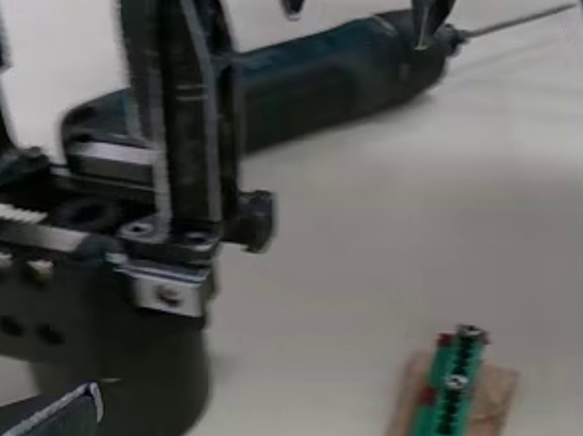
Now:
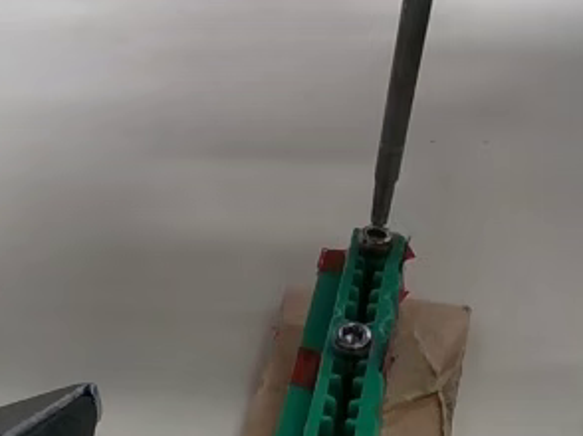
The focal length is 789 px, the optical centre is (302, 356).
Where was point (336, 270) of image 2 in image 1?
[447, 345]
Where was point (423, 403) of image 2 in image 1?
[486, 420]
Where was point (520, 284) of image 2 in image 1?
[550, 360]
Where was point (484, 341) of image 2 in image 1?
[525, 391]
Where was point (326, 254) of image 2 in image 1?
[441, 336]
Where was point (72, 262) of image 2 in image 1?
[289, 322]
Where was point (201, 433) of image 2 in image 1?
[368, 425]
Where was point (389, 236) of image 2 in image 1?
[478, 331]
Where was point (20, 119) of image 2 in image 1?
hidden
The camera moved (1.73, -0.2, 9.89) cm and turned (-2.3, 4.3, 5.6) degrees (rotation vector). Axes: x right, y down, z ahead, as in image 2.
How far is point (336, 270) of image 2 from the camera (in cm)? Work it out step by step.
Same point in image 1: (447, 345)
Lens distortion: small
Without the rotation = (447, 345) rotated by (2.3, -4.3, -5.6) degrees = (384, 303)
Disparity in x = 384 - 336 = 48 px
Pixels from centre = 384 - 302 = 82 px
Depth = (focal length × move right - pixels from centre × move ahead) / disparity = (789 × 1.73 - 82 × 9.89) / 48 = (1364.97 - 810.98) / 48 = 553.99 / 48 = 11.5 cm
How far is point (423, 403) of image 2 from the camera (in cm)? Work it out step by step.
Same point in image 1: (486, 420)
Lens distortion: small
Without the rotation = (486, 420) rotated by (2.3, -4.3, -5.6) degrees = (428, 372)
Disparity in y = 372 - 403 = -31 px
Pixels from centre = 372 - 356 = 16 px
Depth = (focal length × move down - pixels from centre × move ahead) / disparity = (789 × (-0.2) - 16 × 9.89) / (-31) = (-157.8 - 158.24) / (-31) = -316.04 / (-31) = 10.2 cm
